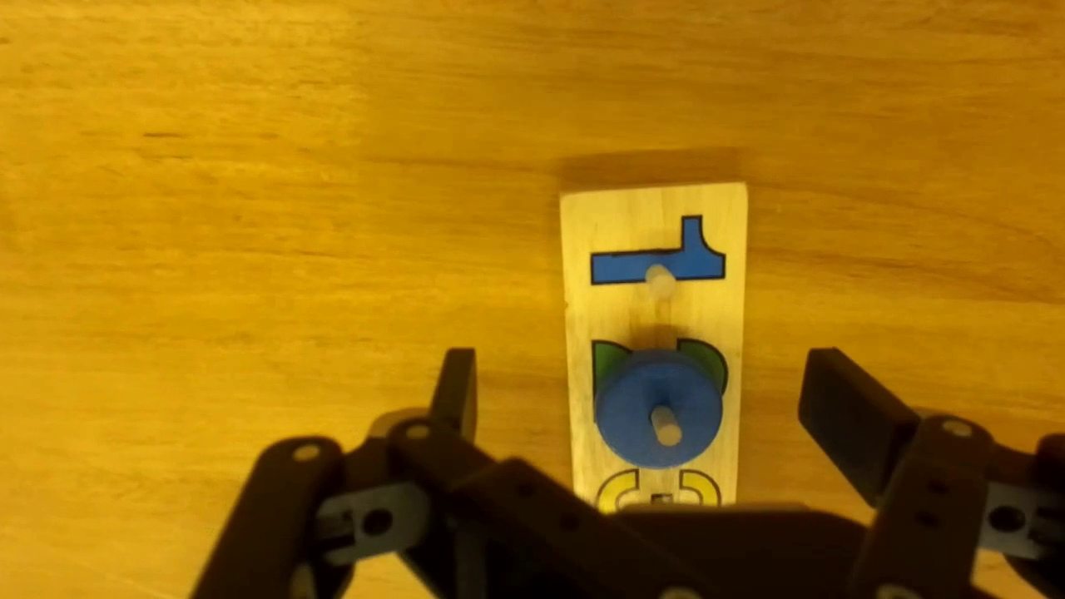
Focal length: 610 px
- width (the blue disc): 3.8 cm.
- the blue disc camera range: 18.4 cm.
